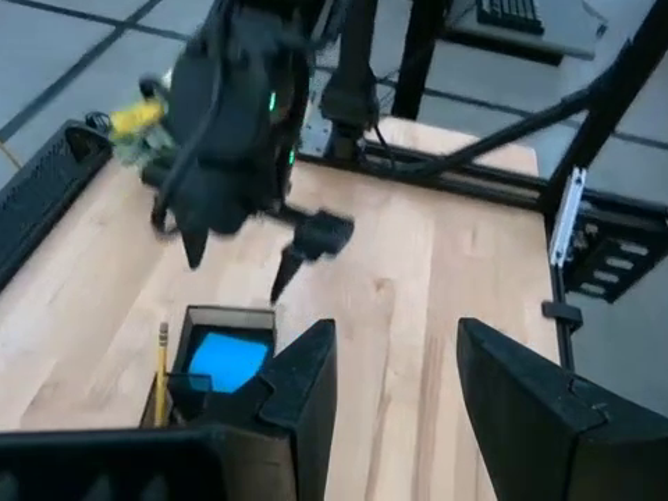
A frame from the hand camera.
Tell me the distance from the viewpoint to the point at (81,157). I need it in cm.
about 75.3 cm
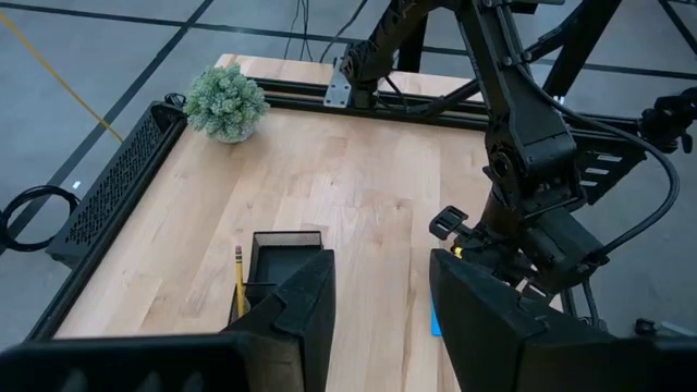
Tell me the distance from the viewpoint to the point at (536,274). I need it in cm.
about 36.9 cm
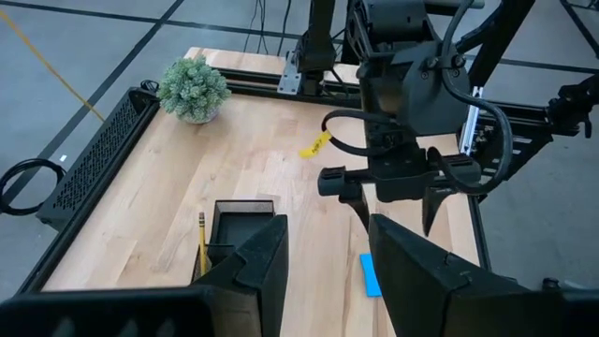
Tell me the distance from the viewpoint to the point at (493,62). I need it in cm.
about 61.4 cm
